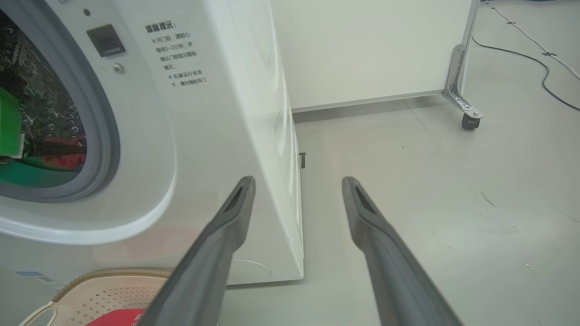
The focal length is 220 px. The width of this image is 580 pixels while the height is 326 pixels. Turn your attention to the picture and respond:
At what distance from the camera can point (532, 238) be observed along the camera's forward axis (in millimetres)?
403

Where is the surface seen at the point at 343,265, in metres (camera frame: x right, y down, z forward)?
(0.106, 0.201, 0.429)

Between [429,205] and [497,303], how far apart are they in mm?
208

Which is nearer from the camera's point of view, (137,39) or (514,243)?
(137,39)

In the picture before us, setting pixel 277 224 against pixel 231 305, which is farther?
pixel 231 305

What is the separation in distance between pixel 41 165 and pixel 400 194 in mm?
647

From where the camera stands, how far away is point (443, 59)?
663mm

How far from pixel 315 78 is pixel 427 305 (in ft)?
2.44

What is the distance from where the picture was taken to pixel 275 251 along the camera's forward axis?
321 millimetres

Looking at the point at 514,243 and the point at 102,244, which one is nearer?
the point at 102,244

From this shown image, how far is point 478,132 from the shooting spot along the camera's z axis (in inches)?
25.82

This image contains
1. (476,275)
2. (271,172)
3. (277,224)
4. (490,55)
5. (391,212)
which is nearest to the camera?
(271,172)

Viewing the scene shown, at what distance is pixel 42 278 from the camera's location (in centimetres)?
39.6

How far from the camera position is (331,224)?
50.2 centimetres

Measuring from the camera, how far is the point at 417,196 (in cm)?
52.5

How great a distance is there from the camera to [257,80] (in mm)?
226

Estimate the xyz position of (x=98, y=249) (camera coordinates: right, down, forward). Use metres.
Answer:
(-0.275, 0.127, 0.315)

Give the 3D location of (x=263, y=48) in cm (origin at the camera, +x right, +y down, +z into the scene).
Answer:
(-3.2, -14.8, 29.1)

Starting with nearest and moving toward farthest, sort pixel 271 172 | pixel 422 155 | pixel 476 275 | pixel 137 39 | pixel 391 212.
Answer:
pixel 137 39 < pixel 271 172 < pixel 476 275 < pixel 391 212 < pixel 422 155

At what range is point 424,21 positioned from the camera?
59.3 centimetres

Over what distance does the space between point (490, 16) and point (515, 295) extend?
2.10m

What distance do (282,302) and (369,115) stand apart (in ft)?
2.20

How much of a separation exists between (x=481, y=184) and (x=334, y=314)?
1.499ft
